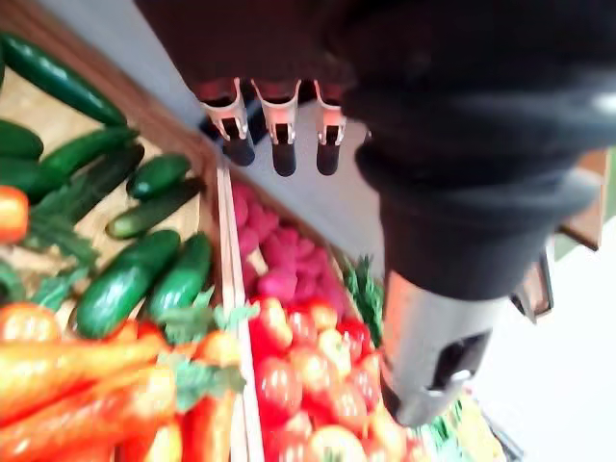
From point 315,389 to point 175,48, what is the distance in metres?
0.294

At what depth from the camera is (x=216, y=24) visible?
68mm

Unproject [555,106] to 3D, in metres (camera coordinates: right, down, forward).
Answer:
(0.037, -0.020, 0.044)

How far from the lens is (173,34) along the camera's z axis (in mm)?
74

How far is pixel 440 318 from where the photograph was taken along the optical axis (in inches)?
3.12

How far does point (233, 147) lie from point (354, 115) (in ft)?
0.409

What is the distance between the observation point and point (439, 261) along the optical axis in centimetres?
6.6

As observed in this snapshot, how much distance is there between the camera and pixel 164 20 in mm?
69

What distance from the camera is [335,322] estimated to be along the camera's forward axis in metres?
0.441

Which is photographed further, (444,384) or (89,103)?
(89,103)

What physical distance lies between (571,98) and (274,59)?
2.45 inches

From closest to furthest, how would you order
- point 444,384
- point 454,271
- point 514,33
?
point 514,33
point 454,271
point 444,384

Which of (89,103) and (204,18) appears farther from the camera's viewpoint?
(89,103)

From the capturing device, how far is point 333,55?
6.1 centimetres

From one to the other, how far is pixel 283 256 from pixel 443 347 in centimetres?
39.9

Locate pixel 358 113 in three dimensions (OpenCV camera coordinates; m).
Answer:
(0.009, -0.026, 0.060)

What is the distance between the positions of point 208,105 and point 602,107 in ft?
0.421

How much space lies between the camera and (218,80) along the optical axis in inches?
3.60

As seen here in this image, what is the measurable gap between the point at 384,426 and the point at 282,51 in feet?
1.224

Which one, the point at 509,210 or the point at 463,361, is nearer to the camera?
the point at 509,210

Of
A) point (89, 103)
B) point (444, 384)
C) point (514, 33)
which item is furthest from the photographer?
point (89, 103)

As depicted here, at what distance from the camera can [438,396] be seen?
99 millimetres

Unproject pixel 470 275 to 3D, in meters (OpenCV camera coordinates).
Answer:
(0.035, 0.008, 0.066)
